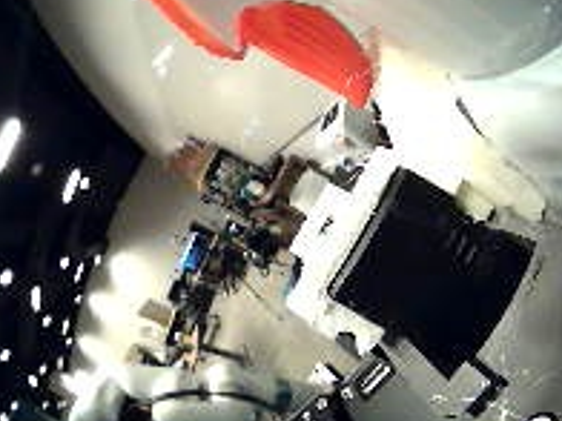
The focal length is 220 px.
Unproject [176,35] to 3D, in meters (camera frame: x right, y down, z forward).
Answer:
(-0.625, -1.019, 0.964)

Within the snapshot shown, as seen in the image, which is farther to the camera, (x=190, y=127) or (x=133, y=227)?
(x=133, y=227)

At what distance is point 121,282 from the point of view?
5173 millimetres

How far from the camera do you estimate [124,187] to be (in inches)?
223.78

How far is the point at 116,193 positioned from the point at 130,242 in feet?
4.802

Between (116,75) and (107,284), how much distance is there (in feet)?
19.009

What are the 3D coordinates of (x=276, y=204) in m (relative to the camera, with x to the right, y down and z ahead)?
(-0.033, -0.043, 1.652)

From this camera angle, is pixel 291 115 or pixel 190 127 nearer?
pixel 291 115

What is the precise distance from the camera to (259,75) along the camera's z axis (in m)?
1.079

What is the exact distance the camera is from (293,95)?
112.0 cm

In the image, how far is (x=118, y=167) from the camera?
16.623 ft

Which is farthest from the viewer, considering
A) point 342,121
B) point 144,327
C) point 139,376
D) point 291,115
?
point 144,327

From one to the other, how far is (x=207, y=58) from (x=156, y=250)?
5752mm

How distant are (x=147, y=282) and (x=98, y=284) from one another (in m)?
1.662

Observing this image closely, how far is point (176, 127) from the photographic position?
8.296ft

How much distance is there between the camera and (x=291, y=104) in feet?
3.942

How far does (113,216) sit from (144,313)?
297.6cm

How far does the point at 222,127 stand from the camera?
6.351 feet

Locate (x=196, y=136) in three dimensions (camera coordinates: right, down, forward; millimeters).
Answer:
(-1052, -916, 2504)

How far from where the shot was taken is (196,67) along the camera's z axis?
121.2 cm

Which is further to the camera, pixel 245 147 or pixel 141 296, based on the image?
pixel 141 296

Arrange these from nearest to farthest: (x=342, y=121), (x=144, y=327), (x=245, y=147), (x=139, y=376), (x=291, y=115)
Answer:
(x=139, y=376)
(x=342, y=121)
(x=291, y=115)
(x=245, y=147)
(x=144, y=327)

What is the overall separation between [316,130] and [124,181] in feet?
21.332
